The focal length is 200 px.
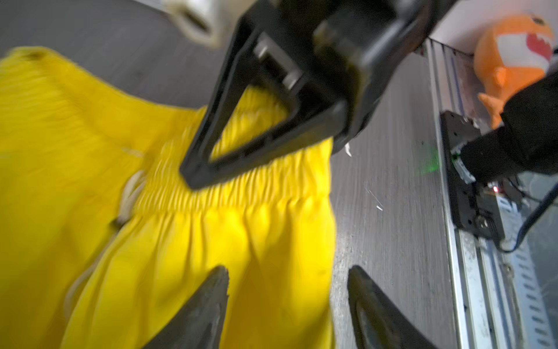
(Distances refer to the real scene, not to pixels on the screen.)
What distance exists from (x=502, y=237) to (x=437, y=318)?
14.9 centimetres

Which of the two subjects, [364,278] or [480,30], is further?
[480,30]

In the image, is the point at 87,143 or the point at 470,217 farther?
the point at 470,217

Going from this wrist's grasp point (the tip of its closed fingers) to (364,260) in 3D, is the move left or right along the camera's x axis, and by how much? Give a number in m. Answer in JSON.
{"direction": "right", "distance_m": 0.091}

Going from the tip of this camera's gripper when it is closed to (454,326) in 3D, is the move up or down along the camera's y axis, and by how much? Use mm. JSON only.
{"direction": "down", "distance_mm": 111}

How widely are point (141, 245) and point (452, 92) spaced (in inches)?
20.98

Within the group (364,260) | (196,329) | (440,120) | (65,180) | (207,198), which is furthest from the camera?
(440,120)

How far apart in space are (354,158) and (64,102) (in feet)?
1.075

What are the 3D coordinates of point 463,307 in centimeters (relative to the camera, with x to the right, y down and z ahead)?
(20.5, 15.0, 22.3)

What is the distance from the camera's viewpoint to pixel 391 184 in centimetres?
27.1

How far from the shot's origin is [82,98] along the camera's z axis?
0.197 meters

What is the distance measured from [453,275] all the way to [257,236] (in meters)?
0.269

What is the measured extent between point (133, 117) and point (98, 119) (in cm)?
3.0

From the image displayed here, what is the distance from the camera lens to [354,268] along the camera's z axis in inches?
3.52

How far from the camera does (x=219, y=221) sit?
0.106 metres

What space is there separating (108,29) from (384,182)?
0.430 metres

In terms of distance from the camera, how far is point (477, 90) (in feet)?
1.345

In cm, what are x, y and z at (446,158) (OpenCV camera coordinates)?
(25.3, -1.4, 30.6)

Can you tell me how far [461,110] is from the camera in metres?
0.371

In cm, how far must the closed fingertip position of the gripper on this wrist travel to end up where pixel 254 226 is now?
2.9

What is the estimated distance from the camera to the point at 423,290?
0.731 ft

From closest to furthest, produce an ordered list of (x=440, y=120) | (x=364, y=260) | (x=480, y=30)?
1. (x=364, y=260)
2. (x=440, y=120)
3. (x=480, y=30)

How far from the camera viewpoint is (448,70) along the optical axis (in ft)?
1.374

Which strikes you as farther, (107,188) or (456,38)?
(456,38)

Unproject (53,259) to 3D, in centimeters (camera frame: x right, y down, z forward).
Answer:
(-17.5, 6.5, 14.8)

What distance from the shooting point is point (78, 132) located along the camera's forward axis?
186 millimetres

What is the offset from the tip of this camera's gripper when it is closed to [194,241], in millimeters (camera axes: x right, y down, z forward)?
(-48, -14, 12)
